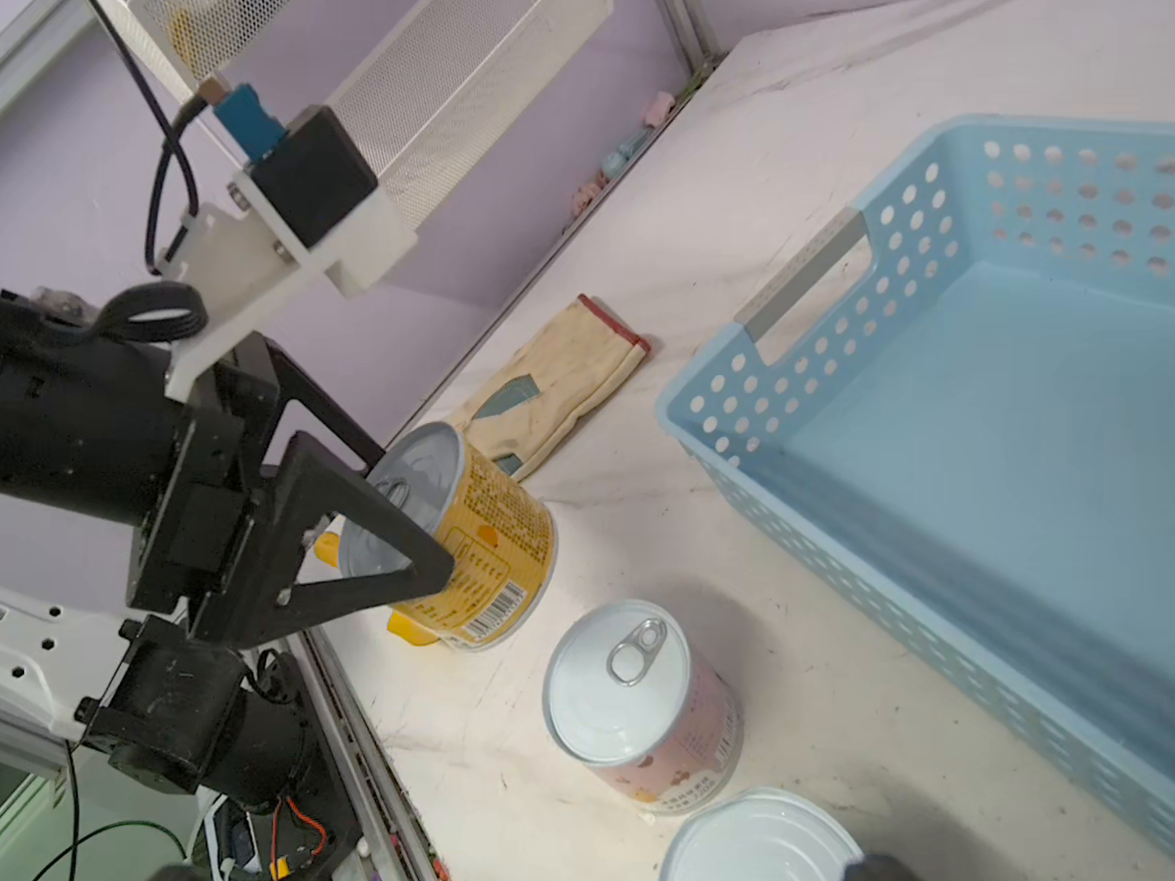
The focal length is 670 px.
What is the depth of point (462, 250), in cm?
74.2
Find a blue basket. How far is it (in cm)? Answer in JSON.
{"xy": [1051, 445], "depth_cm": 30.6}
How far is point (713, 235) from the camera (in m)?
0.554
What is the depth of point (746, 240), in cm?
52.5
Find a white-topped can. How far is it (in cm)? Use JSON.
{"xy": [759, 857], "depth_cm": 23.2}
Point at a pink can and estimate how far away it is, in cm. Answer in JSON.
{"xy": [639, 707], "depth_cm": 29.1}
